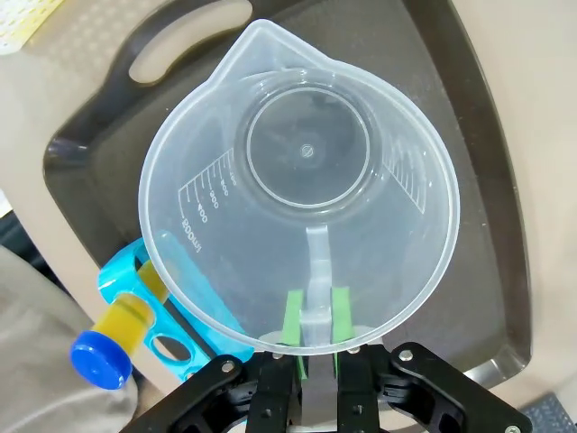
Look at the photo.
The vector from the surface at (469, 103) to the surface at (34, 303) has a length of 0.445 m.
The estimated distance from the surface at (492, 203) to the surface at (399, 400) is 0.167 m.
The surface at (469, 103) has a depth from the camera of 0.171 m.
From the viewpoint of this photo, the surface at (112, 198) is 0.220 m away.
From the camera's viewpoint, the farther of the surface at (34, 303) and the surface at (492, 203) is the surface at (34, 303).
The range from the camera to the surface at (210, 285) is 0.114 m.
The surface at (399, 400) sits 0.093 m from the camera.
